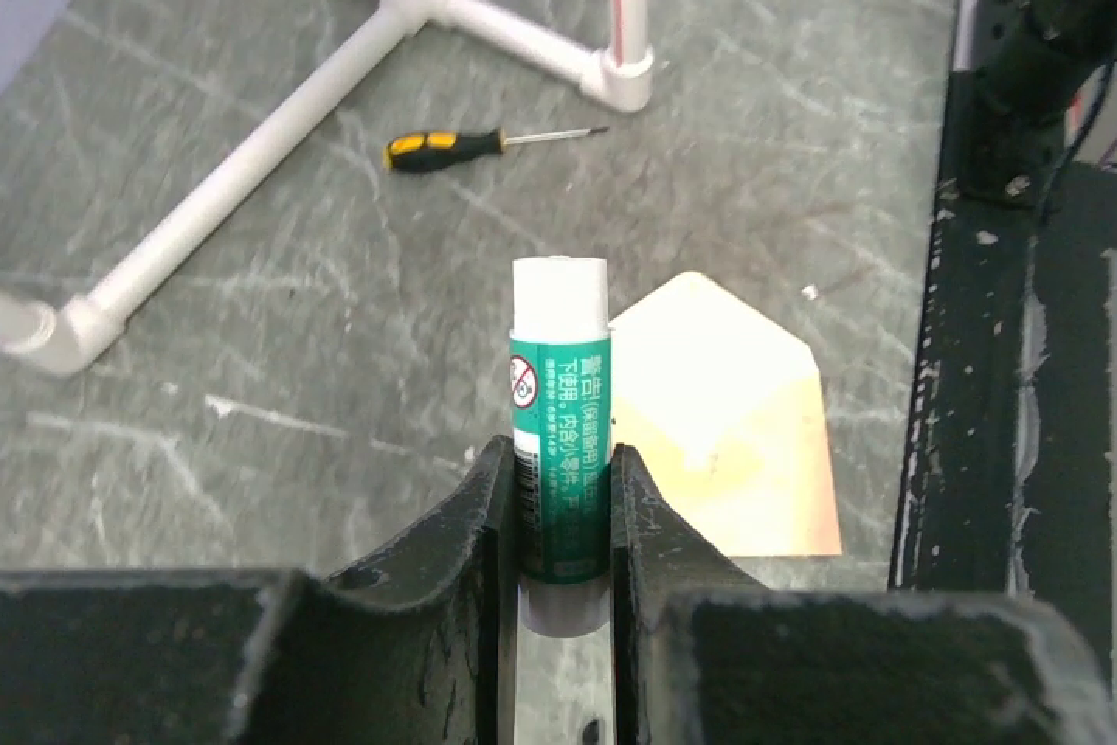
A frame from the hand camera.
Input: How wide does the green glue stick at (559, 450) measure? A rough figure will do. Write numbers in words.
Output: two centimetres
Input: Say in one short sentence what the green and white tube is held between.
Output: The green and white tube is held between the two black gripper jaws.
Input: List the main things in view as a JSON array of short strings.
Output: ["green and white glue stick", "black and yellow screwdriver", "pale envelope-shaped paper", "white pipe frame", "black gripper jaws"]
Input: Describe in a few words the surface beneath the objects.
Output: Grey surface with pale streaks
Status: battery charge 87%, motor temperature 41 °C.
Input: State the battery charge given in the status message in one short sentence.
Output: The battery charge is 87%.
